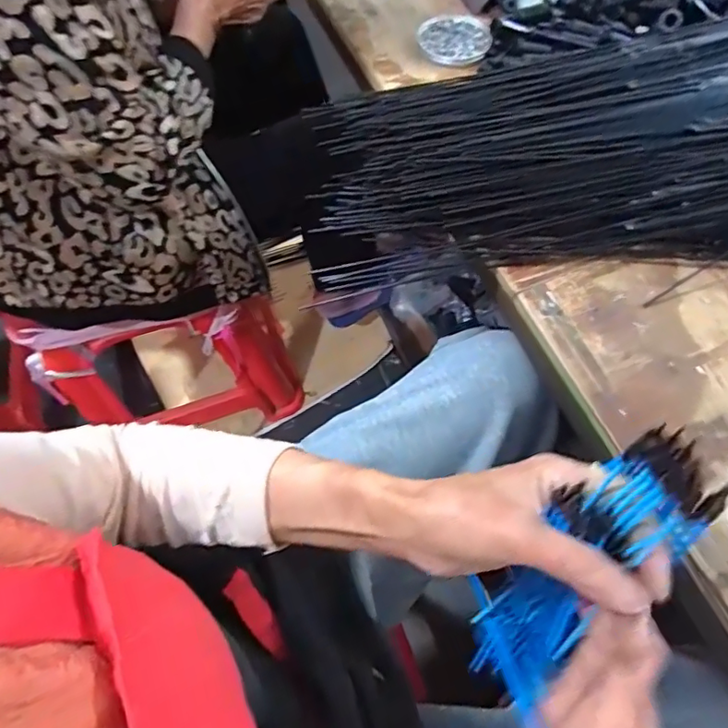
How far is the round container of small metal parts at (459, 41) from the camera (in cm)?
67.4
